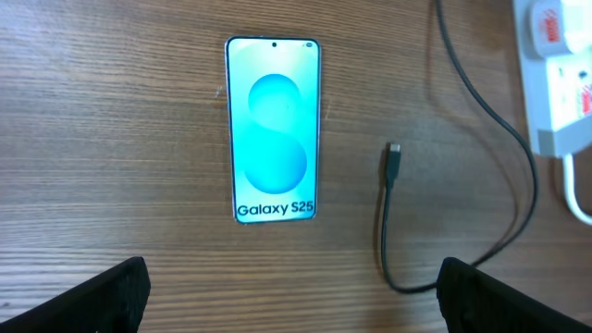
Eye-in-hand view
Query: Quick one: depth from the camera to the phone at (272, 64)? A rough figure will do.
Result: ~9 in
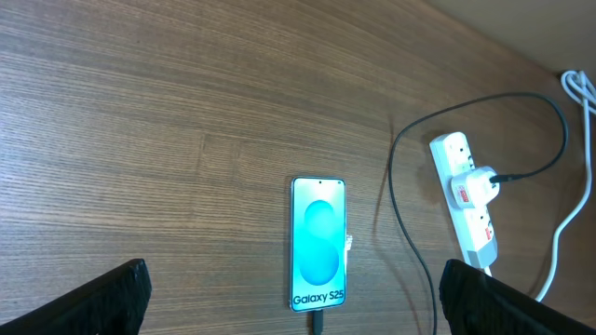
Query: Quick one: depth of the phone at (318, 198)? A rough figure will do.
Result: ~14 in
